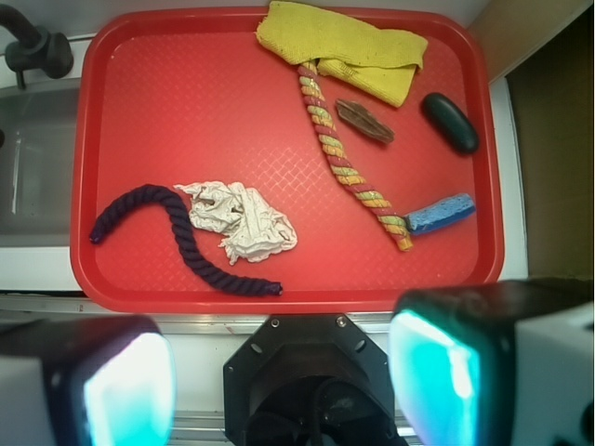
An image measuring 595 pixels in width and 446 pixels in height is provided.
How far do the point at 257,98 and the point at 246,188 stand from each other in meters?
0.088

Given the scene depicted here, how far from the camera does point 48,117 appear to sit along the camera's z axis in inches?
11.83

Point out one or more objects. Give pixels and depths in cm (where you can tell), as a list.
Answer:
- striped rope [348, 167]
- blue rope [185, 240]
- brown scrap [364, 122]: 28.5 cm
- red tray [168, 84]: 29.4 cm
- yellow cloth [343, 46]: 28.2 cm
- small blue block [439, 214]: 27.5 cm

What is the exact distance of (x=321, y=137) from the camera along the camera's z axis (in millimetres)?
285

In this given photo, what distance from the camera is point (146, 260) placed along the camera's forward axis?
0.922 ft

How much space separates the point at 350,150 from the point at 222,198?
12.8cm

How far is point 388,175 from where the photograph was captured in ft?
0.947

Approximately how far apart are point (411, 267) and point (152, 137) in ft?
0.898

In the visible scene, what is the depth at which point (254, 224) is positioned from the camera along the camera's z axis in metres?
0.266

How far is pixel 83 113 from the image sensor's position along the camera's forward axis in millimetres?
280

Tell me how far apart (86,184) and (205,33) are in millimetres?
188

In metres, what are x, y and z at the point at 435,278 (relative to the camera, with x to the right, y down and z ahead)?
(0.143, 0.048, 0.283)

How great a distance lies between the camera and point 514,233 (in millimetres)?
294

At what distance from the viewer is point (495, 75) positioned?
0.923ft

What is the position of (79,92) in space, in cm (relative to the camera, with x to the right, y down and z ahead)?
(-21.1, -14.0, 30.2)
